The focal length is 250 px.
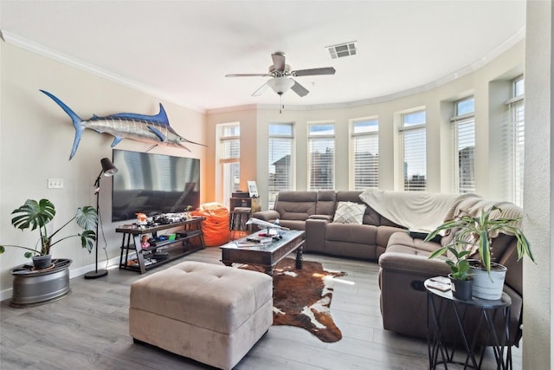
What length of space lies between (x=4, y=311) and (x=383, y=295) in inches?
135

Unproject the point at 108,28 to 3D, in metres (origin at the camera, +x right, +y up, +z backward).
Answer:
(-1.70, 1.59, -2.53)

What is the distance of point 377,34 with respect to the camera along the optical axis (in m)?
2.69

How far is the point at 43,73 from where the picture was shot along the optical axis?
290cm

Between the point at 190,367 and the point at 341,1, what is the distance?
3.07 m

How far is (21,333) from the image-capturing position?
2000mm

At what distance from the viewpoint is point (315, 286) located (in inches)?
113

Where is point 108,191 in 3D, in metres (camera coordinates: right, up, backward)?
(-2.40, -0.09, -3.56)

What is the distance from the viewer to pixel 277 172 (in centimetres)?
547

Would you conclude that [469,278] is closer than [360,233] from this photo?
Yes

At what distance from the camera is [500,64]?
3004 mm

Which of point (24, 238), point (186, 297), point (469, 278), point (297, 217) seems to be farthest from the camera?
point (297, 217)

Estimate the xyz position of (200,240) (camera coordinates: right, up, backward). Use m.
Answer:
(-1.41, -1.02, -4.59)

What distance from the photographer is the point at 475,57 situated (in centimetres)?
321

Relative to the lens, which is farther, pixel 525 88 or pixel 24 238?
pixel 24 238

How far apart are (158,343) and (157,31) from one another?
286cm

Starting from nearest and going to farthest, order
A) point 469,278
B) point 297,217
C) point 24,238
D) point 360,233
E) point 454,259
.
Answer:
point 469,278
point 454,259
point 24,238
point 360,233
point 297,217

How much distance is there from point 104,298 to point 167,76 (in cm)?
302

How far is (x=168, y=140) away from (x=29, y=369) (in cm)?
329

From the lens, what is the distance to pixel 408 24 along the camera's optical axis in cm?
254

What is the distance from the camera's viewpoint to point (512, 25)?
2.55 meters

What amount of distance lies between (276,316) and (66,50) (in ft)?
12.4

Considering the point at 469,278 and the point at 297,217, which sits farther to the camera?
the point at 297,217
